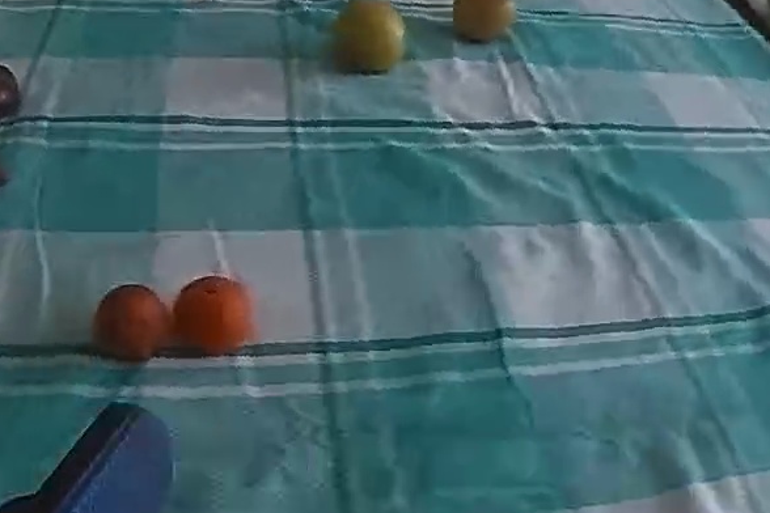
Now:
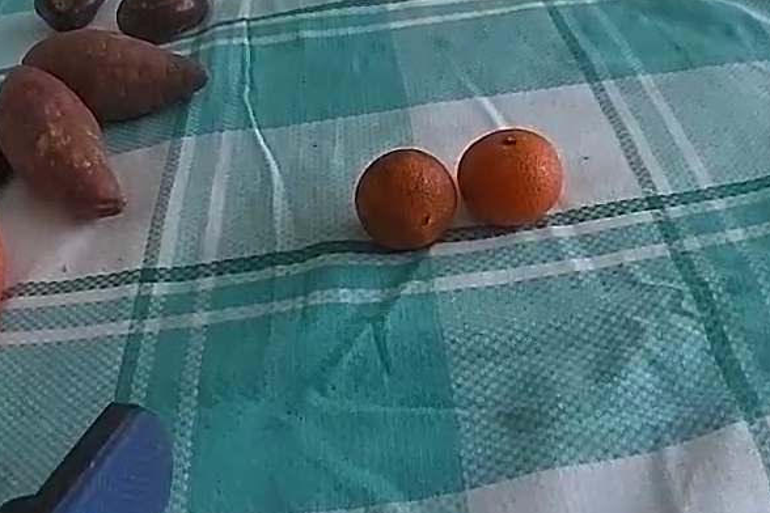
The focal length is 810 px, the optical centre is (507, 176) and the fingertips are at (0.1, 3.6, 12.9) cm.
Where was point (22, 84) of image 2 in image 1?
out of view
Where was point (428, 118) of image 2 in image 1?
[170, 244]
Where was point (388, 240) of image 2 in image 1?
[116, 350]
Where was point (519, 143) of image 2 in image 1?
[219, 290]
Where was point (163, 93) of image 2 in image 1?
out of view
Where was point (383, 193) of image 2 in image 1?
[115, 316]
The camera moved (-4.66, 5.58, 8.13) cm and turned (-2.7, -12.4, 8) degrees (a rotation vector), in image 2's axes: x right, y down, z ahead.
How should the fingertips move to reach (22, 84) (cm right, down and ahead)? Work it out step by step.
Match in image 1: out of view, so can't triangulate
Estimated depth ≈ 28.7 cm
Right of the camera ≈ -19.9 cm
Down from the camera ≈ -3.8 cm
From the fingertips = (right, down, depth) - fingertips = (-19.9, -3.8, 28.7) - (0.1, 3.6, 12.9) = (-20.0, -7.4, 15.8) cm
Between the fingers? no
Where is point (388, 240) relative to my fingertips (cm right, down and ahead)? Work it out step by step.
Match in image 1: (116, 350)
Lens distortion: too large to triangulate
Estimated depth ≈ 25.4 cm
Right of the camera = (x - centre x) * depth / focal length = (388 - 507) * 25.4 / 810 = -3.7 cm
Down from the camera = (y - centre y) * depth / focal length = (240 - 176) * 25.4 / 810 = 2.0 cm
From the fingertips = (right, down, depth) - fingertips = (-3.7, 2.0, 25.4) - (0.1, 3.6, 12.9) = (-3.8, -1.6, 12.5) cm
Between the fingers? no
